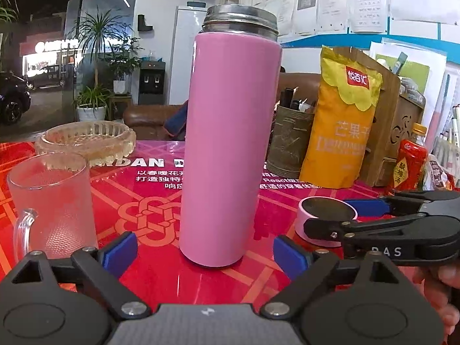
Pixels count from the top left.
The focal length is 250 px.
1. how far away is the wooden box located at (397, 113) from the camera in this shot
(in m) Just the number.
0.396
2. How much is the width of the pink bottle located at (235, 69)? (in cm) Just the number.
6.4
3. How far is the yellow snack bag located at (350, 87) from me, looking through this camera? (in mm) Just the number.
360
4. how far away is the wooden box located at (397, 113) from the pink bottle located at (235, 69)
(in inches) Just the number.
18.0
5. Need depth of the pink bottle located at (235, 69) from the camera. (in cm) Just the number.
15.6
